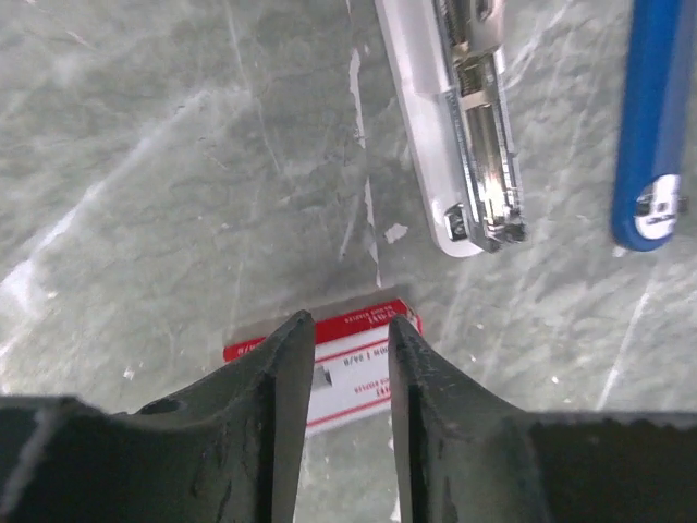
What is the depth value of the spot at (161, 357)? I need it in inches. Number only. 6.5
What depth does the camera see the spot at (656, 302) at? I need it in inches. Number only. 8.9
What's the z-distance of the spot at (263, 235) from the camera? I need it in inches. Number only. 6.3
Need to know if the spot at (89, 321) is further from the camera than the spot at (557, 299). No
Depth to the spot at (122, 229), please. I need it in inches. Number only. 5.8
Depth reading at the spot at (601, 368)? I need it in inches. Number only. 9.1
